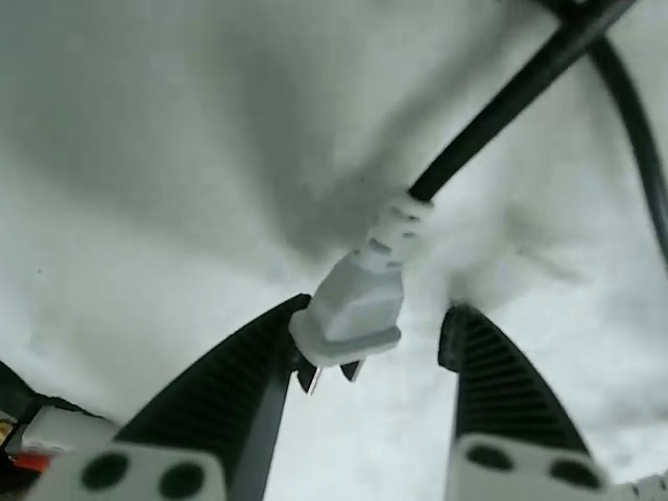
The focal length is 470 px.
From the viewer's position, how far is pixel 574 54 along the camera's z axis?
76 millimetres

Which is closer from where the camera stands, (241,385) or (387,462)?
(241,385)

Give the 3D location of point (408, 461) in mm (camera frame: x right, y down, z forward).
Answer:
(32, 88, 191)

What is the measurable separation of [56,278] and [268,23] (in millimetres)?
117

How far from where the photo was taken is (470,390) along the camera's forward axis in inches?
3.74

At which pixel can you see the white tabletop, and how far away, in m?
(156, 156), 0.116 m

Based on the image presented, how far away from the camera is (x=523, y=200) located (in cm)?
10.4

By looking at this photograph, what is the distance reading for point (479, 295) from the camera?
0.12 meters

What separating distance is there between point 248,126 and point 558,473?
88 millimetres

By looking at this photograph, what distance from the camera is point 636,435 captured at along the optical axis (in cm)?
15.0

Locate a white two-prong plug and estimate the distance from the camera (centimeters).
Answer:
(349, 302), 10.1 centimeters

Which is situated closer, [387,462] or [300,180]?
[300,180]

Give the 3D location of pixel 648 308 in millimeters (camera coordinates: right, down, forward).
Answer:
(78, 16, 116)

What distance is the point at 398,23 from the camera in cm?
8.6

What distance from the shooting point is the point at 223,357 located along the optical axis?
105mm

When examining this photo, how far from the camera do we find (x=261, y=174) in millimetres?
114

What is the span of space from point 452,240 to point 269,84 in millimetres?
56

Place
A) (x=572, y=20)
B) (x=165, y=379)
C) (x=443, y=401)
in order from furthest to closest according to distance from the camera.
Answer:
(x=165, y=379) > (x=443, y=401) > (x=572, y=20)

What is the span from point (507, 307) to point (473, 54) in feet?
0.22
